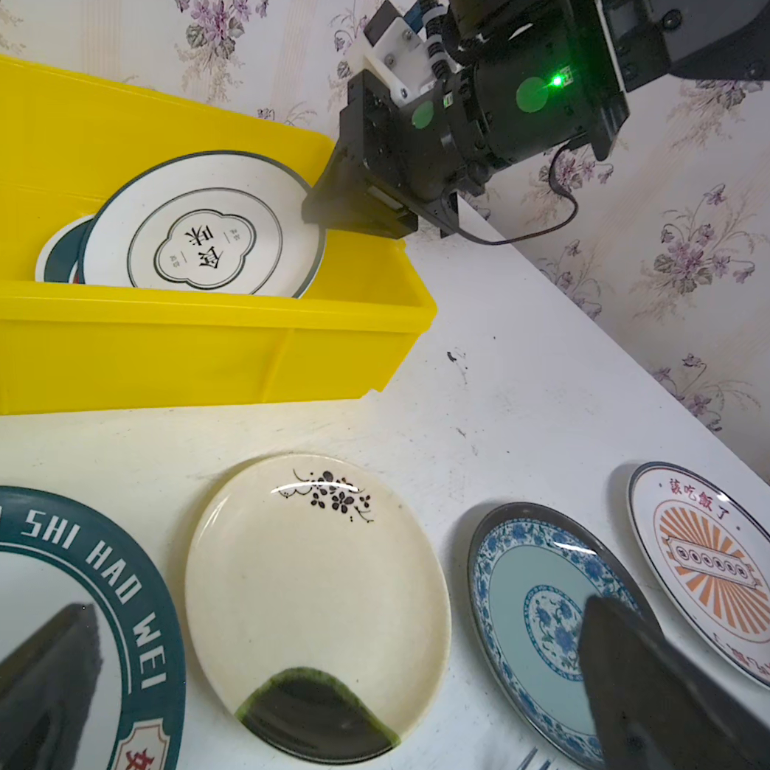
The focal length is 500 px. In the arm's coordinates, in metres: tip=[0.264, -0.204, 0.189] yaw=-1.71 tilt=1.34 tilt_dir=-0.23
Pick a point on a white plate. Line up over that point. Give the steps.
White plate: at (203, 230)
Where the gripper would land: below the picture
Gap right in the picture ≈ -0.065 m
Gap up in the picture ≈ 0.288 m
Picture right, in the arm's axes = (cos(yaw), sin(yaw)) = (cos(-1.71), sin(-1.71)) = (-0.139, -0.990)
Picture up, in the arm's axes = (-sin(yaw), cos(yaw)) = (0.990, -0.139)
Move = gap right × picture right + gap up × picture up = -0.065 × (-0.139, -0.990) + 0.288 × (0.990, -0.139) = (0.294, 0.024) m
Target = tip + move = (0.264, -0.204) + (0.294, 0.024) = (0.558, -0.180) m
Length of the move = √(0.294² + 0.024²) = 0.295 m
Lined up before moving (within 0.02 m)? 0.295 ≥ 0.02, so no
